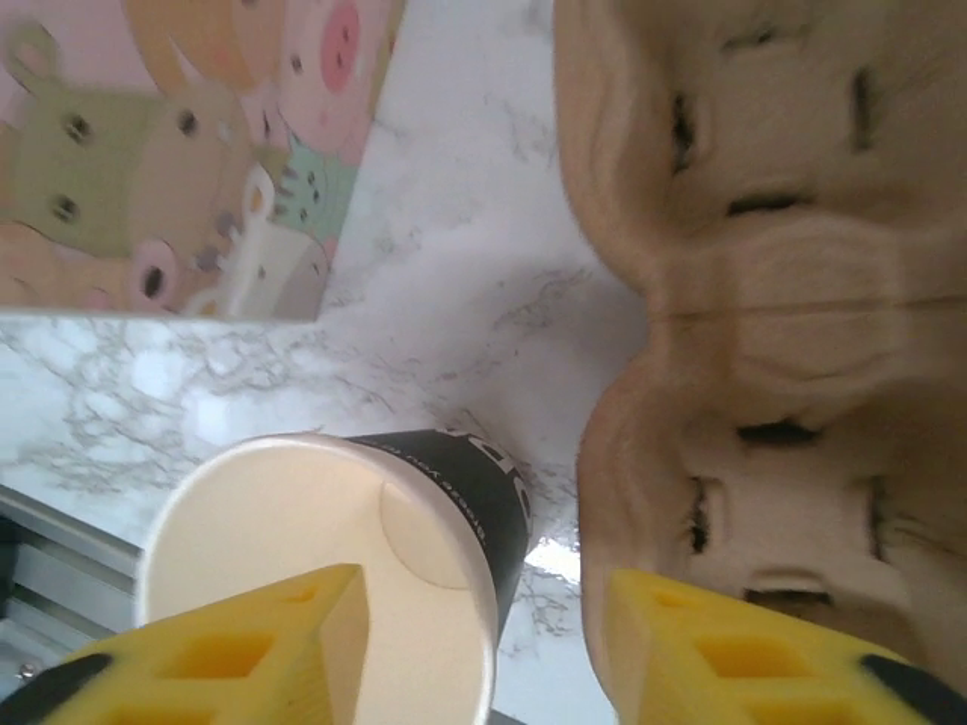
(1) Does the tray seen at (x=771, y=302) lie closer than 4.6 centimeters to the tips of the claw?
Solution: no
